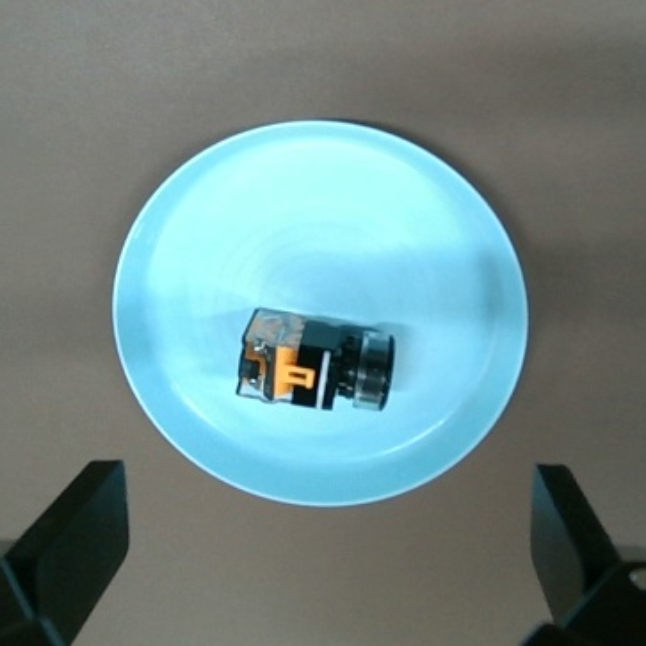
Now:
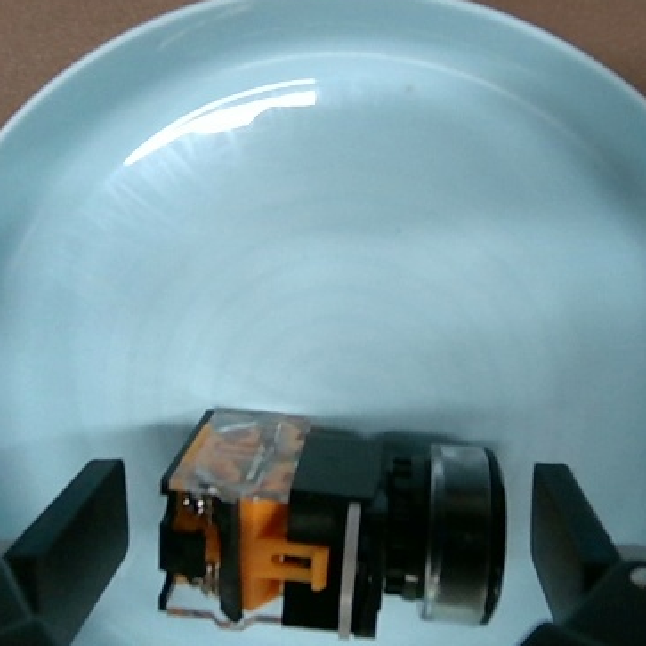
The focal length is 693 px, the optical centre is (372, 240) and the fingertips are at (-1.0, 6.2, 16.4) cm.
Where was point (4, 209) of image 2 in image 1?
[165, 209]
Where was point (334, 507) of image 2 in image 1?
[318, 352]
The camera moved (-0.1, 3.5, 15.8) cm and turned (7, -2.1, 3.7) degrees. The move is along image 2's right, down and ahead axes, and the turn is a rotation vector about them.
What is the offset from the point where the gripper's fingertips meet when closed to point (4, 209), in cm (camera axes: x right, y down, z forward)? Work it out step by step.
Same point in image 1: (165, 209)
Lens distortion: small
Corrected for the turn = (165, 209) rotated by (-7, 2.1, -3.7) degrees = (193, 306)
Shift in x = 193 - 4 = 189 px
Pixels from centre = 193 - 372 = -179 px
Depth = (focal length * move right - pixels from centre * move ahead) / shift = (693 * (-0.1) - (-179) * 15.8) / 189 = (-69.3 - (-2828.2)) / 189 = 2758.9 / 189 = 14.6 cm
Right of the camera = (x - centre x) * depth / focal length = (4 - 372) * 14.6 / 693 = -7.8 cm
Down from the camera = (y - centre y) * depth / focal length = (209 - 240) * 14.6 / 693 = -0.7 cm
From the fingertips = (right, down, depth) - fingertips = (-7.8, -0.7, 14.6) - (-1.0, 6.2, 16.4) = (-6.8, -6.9, -1.8) cm
Is that point where the fingertips would close? no
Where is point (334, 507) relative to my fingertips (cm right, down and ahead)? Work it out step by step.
Same point in image 1: (318, 352)
Lens distortion: small
Corrected for the turn = (318, 352) rotated by (-7, 2.1, -3.7) degrees = (353, 443)
Shift in y = 443 - 507 = -64 px
Pixels from centre = 443 - 240 = 203 px
Depth = (focal length * move down - pixels from centre * move ahead) / shift = (693 * 3.5 - 203 * 15.8) / (-64) = (2425.5 - 3207.4) / (-64) = -781.9 / (-64) = 12.2 cm
Right of the camera = (x - centre x) * depth / focal length = (334 - 372) * 12.2 / 693 = -0.7 cm
Down from the camera = (y - centre y) * depth / focal length = (507 - 240) * 12.2 / 693 = 4.7 cm
From the fingertips = (right, down, depth) - fingertips = (-0.7, 4.7, 12.2) - (-1.0, 6.2, 16.4) = (0.3, -1.5, -4.2) cm
Is that point where the fingertips would close? no
